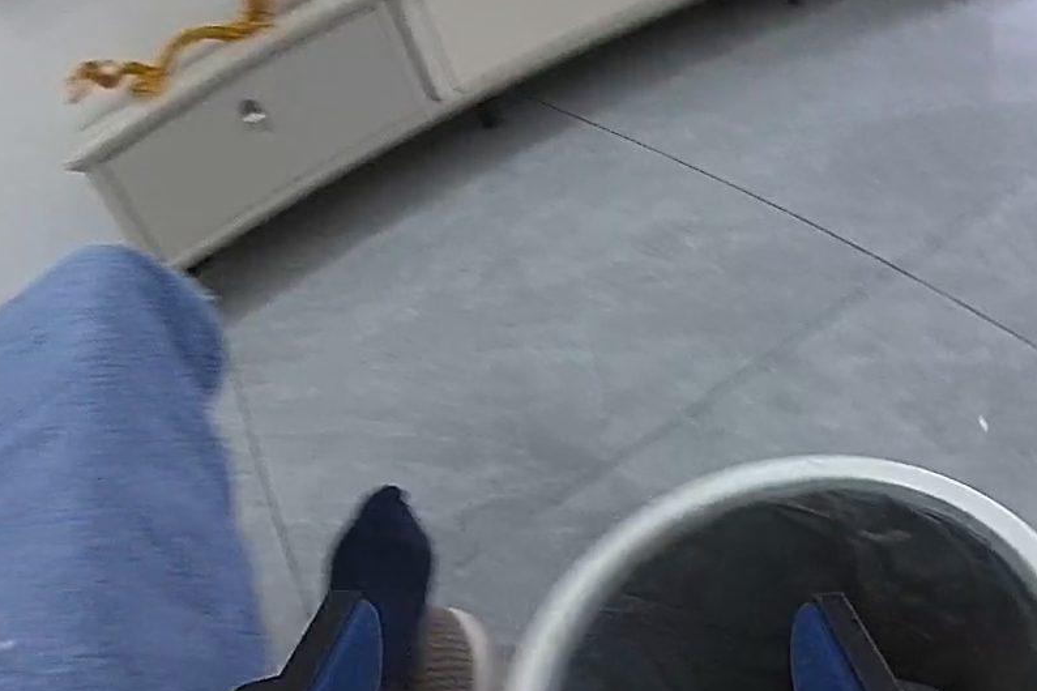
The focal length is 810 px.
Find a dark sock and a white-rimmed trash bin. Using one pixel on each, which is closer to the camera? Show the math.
Dark sock: at (385, 553), depth ≈ 57.7 cm
White-rimmed trash bin: at (647, 689), depth ≈ 40.1 cm
Depths: 40.1 < 57.7
Closer to the camera: white-rimmed trash bin
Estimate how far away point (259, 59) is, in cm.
122.6
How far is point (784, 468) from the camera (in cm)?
38.3
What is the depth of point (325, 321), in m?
1.264
